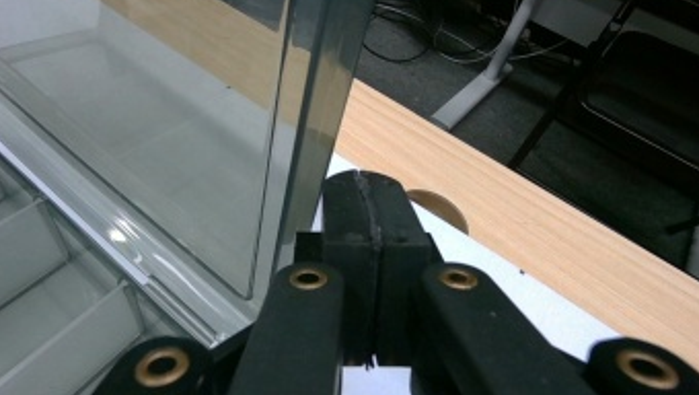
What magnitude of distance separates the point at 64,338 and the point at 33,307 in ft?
0.18

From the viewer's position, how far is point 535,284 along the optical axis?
0.23m

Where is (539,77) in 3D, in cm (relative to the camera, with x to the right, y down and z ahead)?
(69.3, -44.2, 166.8)

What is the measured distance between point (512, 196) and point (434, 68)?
1.34 m

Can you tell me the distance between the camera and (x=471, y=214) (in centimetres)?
28.7

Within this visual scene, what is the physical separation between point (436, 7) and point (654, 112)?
91.8cm

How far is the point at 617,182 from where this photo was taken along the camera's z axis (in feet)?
4.60

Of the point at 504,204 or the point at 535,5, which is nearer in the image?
the point at 504,204

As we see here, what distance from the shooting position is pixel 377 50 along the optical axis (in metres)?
1.56

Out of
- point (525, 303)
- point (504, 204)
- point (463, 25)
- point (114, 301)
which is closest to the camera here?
point (114, 301)

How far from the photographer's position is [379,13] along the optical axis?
1720 millimetres

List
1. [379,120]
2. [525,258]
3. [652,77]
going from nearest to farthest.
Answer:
[525,258]
[379,120]
[652,77]

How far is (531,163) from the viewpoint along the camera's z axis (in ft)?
4.47

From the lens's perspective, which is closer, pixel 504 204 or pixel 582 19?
pixel 504 204

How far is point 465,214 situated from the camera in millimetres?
286

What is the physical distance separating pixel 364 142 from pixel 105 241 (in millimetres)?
191

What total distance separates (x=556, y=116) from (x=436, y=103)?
1.833ft

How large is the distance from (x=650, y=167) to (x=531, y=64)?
0.98m

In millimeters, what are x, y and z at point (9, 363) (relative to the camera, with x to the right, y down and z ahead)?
(-125, 61, 156)

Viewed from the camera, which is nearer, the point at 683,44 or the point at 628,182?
the point at 683,44

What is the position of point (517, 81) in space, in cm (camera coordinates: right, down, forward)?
(59.3, -41.5, 161.6)

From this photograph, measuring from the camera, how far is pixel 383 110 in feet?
1.09

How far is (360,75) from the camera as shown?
1.45 m
